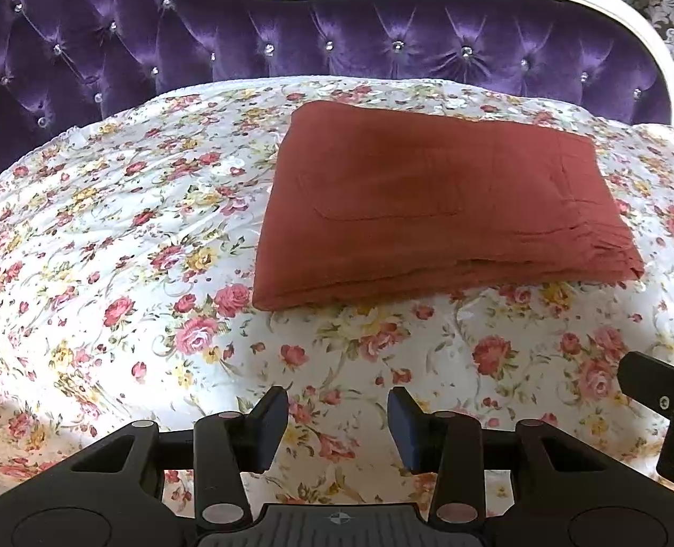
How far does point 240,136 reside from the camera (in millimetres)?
418

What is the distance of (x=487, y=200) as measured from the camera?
0.275 meters

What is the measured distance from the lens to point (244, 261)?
27.9 centimetres

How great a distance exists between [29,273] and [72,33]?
46.3 cm

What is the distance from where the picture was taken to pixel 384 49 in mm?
515

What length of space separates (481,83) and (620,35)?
0.853 ft

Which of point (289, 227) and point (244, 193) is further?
point (244, 193)

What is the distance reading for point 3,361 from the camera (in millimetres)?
237

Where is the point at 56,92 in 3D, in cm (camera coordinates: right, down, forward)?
(-47.6, -32.2, 49.8)

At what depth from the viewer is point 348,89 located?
49.6 centimetres

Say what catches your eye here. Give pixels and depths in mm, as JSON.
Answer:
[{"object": "rust-red pants", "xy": [439, 201], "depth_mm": 277}, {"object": "floral bedsheet", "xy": [119, 249], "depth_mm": 297}]

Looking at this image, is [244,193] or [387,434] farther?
[244,193]

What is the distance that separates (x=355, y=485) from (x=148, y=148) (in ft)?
1.412

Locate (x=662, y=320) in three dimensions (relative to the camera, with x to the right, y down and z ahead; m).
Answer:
(0.245, 0.029, 0.222)

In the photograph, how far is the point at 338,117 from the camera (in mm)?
362

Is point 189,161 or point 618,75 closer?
point 189,161

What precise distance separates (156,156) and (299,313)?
29.0 cm

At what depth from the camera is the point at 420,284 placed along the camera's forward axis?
0.802 ft
